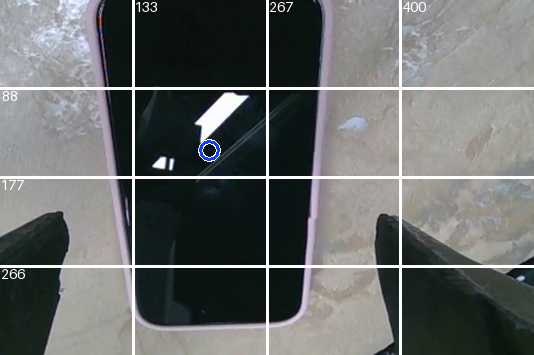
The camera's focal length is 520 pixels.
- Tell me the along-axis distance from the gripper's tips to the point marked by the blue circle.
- 40 millimetres.
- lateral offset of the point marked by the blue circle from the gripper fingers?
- 6 millimetres to the left.
